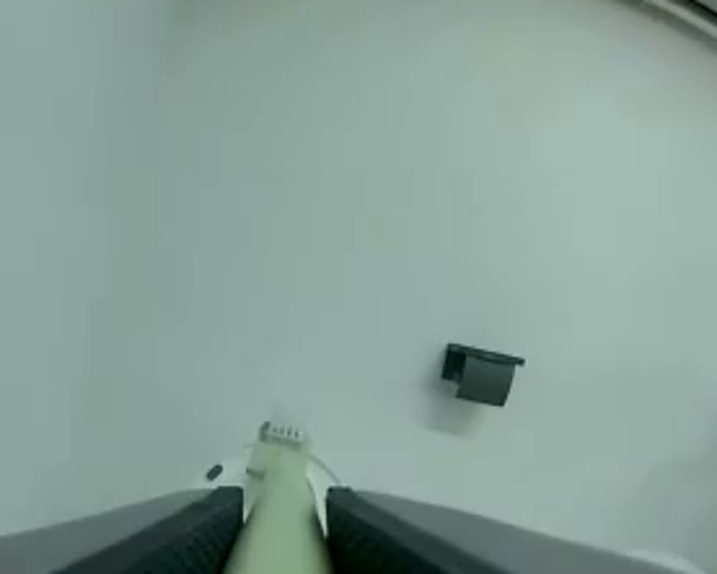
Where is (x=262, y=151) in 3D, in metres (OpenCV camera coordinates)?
(-0.262, -0.387, 1.045)

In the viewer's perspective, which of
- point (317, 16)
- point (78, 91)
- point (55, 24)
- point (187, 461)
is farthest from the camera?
point (317, 16)

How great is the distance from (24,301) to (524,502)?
4.499 ft

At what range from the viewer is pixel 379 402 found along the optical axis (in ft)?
3.25

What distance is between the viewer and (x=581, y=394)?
1019 millimetres

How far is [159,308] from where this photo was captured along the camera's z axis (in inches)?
38.68

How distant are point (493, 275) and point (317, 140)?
60.4 cm

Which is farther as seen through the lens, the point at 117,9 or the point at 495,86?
the point at 495,86

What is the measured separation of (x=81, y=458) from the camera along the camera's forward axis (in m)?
0.92

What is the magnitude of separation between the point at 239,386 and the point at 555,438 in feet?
2.85

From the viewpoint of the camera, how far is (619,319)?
1.05m

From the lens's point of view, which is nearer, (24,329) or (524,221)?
(24,329)

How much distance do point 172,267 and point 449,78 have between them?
0.98m

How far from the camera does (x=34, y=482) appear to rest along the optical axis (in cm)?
75.1

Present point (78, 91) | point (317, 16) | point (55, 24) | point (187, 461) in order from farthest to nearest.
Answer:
point (317, 16) > point (187, 461) > point (78, 91) > point (55, 24)

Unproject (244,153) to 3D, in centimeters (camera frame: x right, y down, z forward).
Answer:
(-31.5, -38.3, 104.2)

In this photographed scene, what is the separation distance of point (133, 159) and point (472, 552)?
1.26 meters

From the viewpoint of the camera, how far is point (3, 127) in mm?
540

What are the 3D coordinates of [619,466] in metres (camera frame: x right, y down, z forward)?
(0.776, 0.508, 1.004)

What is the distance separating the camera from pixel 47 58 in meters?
0.60

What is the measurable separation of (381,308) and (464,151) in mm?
503

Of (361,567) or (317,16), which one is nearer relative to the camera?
(361,567)

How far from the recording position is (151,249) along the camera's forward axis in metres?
1.00
